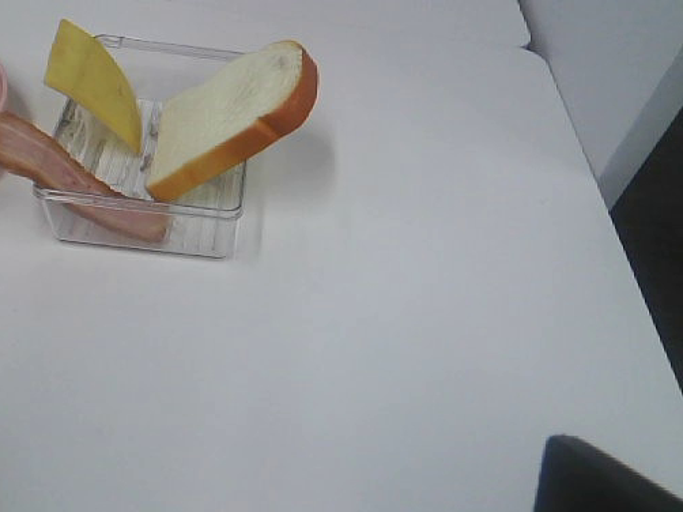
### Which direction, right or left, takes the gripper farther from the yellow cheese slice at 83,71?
right

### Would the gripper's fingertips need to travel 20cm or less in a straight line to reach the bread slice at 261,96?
no

